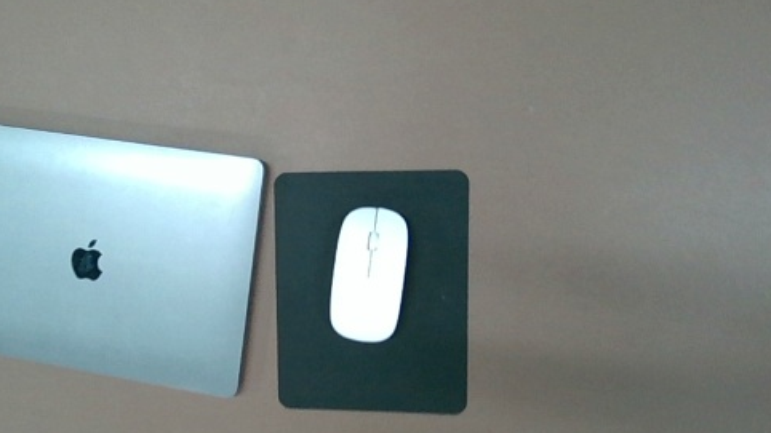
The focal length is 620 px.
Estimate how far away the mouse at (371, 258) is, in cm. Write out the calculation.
Real size ≈ 11.4 cm
Edge pixels: (360, 340), (378, 207)
Apparent size = √((378 − 360)² + (340 − 207)²) = 134 px
Depth = focal length × real size ÷ apparent size = 620 × 11.4 ÷ 134 = 52.7 cm
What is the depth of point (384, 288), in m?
0.519
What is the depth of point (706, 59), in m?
0.483
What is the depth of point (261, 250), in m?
0.541
